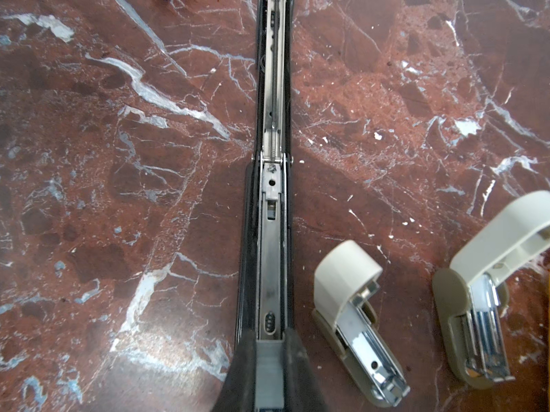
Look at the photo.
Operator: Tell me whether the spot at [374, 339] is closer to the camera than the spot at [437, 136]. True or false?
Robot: True.
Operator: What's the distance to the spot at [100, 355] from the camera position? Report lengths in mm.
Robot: 131 mm.
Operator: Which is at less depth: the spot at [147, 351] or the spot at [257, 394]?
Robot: The spot at [257, 394].
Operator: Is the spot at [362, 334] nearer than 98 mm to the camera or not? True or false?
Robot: False.
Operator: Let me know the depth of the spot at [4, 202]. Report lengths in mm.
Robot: 144 mm.
